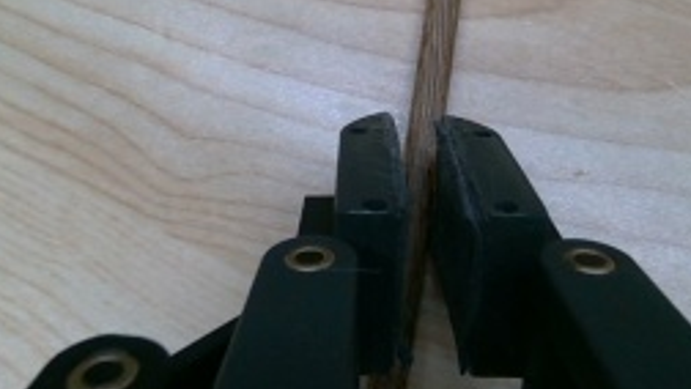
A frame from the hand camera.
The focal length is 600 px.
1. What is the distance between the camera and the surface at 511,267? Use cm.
7.5
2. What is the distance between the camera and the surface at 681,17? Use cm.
12.4
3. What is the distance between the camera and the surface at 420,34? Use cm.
12.5
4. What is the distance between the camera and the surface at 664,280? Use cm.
10.7
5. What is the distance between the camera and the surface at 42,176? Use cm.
11.7
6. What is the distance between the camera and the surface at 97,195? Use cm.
11.6
